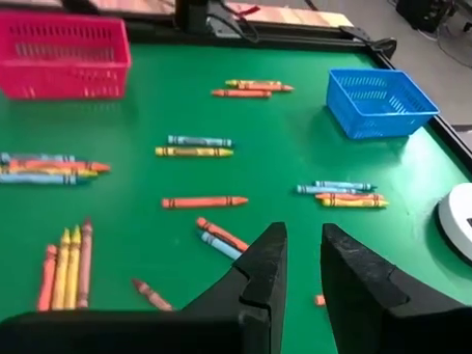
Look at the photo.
(1) Pushing the brown crayon located at 147,292 away from the orange crayon located at 228,200: left or right, camera view?
Solution: Left
(2) From the camera's view, which side of the orange crayon located at 228,200 should you push, left or right, to slide it toward the brown crayon located at 147,292?
Solution: Right
(3) In a Cartesian frame with y pointing up over the image, would subtracting the y of the brown crayon located at 147,292 from the y of the orange crayon located at 228,200 give a positive or negative number?
Solution: Positive
